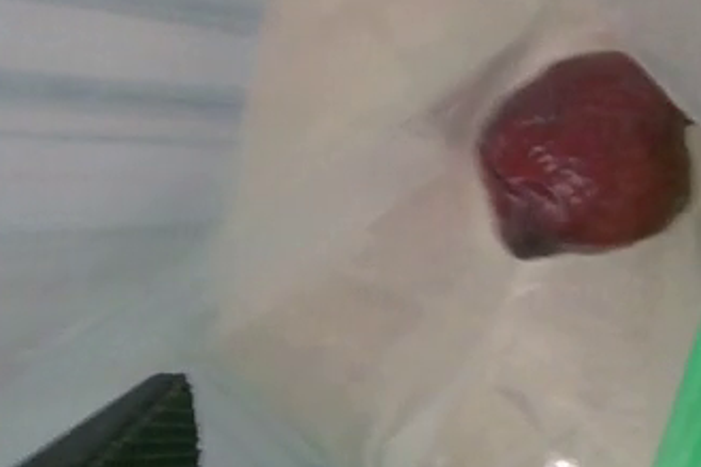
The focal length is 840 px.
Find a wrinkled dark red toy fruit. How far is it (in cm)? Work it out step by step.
Pixel: (587, 171)
Edges: (487, 184), (687, 124)
Size in pixels = sqrt((687 - 487)^2 + (184 - 124)^2) = 209 px
Physical size ≈ 7.6 cm
Distance from the camera = focal length * physical size / size in pixels = 840 * 7.6 / 209 = 30.5 cm
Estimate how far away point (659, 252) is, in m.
0.377
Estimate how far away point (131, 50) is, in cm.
61.5
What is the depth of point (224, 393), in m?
0.624
